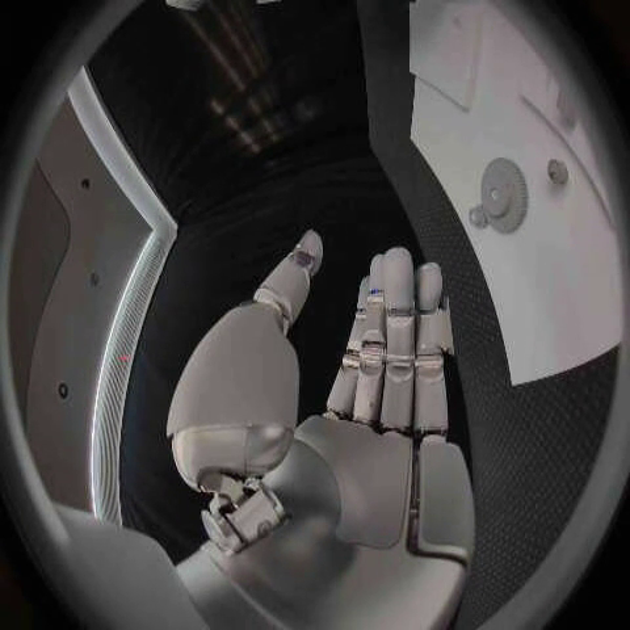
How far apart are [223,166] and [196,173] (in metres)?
0.305

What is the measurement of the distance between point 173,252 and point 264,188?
3.668ft

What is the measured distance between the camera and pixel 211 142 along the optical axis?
107.5 cm

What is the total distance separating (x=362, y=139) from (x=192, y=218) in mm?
1768

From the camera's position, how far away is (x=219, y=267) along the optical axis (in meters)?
1.138

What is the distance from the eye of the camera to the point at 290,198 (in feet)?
3.748

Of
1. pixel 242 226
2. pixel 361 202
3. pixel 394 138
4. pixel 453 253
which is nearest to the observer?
pixel 453 253

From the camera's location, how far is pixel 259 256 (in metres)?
1.048

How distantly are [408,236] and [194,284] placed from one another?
145.4cm

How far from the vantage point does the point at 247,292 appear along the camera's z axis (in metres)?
0.985

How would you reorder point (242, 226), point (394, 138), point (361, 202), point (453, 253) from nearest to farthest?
point (453, 253)
point (394, 138)
point (361, 202)
point (242, 226)

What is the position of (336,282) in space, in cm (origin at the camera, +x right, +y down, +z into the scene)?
(8.8, -13.0, 85.2)

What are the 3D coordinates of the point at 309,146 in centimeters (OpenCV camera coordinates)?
(-7.5, -112.8, 123.8)

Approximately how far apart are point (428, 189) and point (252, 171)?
1.593 m

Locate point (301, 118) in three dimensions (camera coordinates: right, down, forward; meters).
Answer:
(-0.128, -1.200, 1.046)

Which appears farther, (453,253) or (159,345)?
(159,345)

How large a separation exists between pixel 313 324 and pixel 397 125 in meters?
0.585

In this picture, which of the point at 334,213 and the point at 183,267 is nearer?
the point at 334,213

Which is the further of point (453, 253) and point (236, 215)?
point (236, 215)

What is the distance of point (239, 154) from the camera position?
1.221 m

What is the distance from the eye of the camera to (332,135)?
3.819 feet

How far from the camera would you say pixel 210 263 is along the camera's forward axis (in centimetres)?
119.0

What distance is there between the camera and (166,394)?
954mm
